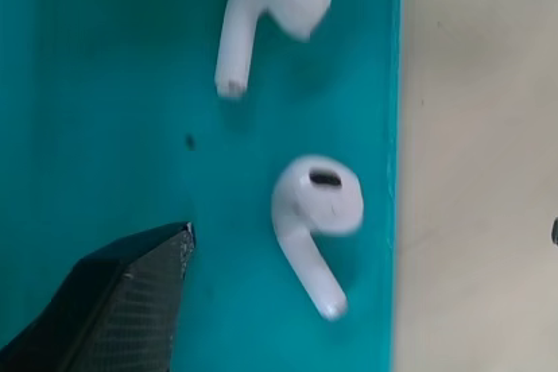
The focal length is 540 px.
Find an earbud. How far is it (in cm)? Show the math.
Location: (318, 193)
Opposite edges: (318, 157), (318, 312)
Size in the image = 312 - 157 = 155 px
True size ~ 3.6 cm
Distance from the camera = focal length * true size / size in the image = 540 * 3.6 / 155 = 12.5 cm
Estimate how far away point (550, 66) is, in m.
0.146
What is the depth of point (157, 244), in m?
0.082
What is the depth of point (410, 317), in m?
0.137
